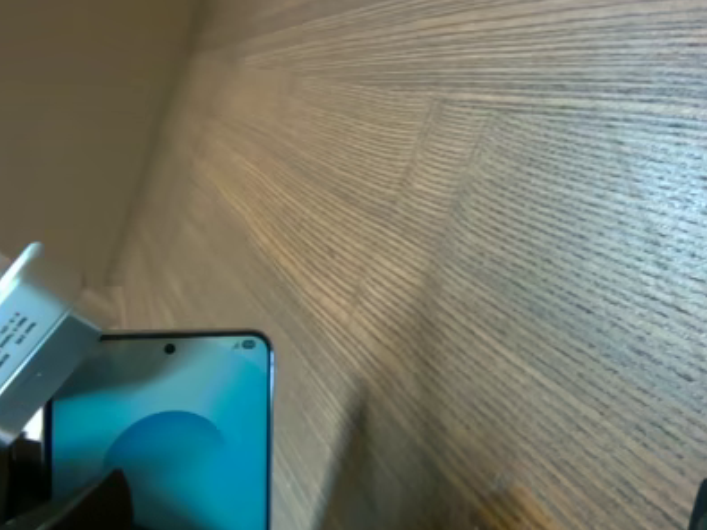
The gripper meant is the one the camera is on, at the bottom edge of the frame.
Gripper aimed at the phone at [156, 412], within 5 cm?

No

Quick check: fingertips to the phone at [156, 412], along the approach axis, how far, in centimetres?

7.0 cm

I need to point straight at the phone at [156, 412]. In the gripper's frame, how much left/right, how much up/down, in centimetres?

Left: 7.7 cm, then down: 3.4 cm

